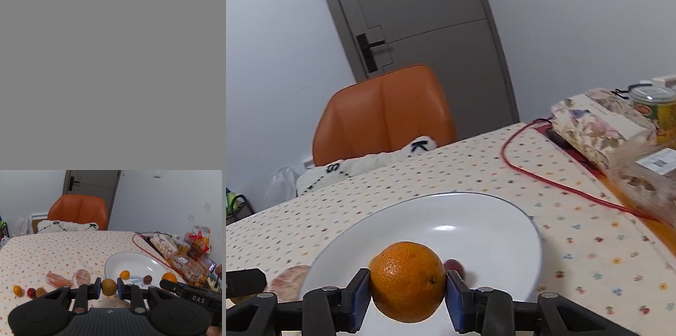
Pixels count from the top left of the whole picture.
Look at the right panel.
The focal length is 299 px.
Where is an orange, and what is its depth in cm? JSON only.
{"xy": [408, 286], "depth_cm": 12.1}
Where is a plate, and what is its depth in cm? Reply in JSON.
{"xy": [481, 221], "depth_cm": 27.8}
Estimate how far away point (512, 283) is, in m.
0.206
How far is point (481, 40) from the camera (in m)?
1.526
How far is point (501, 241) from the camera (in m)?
0.251
